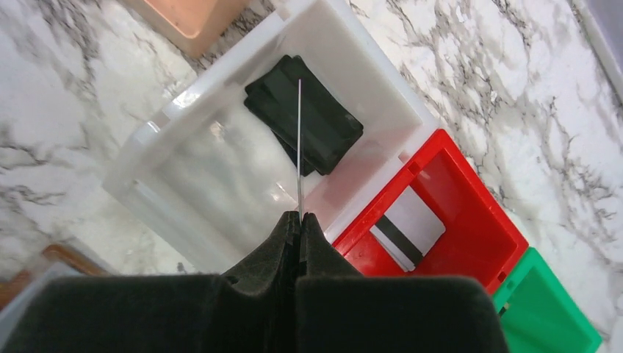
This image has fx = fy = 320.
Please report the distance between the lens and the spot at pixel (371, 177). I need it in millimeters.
200 millimeters
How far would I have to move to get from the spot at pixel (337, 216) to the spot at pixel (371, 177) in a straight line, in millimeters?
33 millimeters
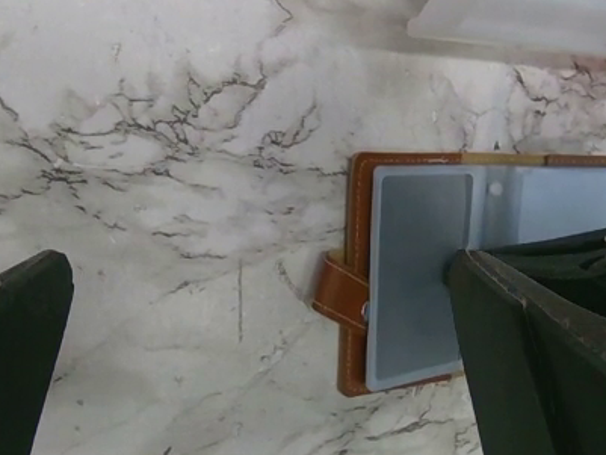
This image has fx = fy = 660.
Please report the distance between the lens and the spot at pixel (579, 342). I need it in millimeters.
92 millimeters
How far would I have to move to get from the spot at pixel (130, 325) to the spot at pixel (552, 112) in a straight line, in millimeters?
220 millimeters
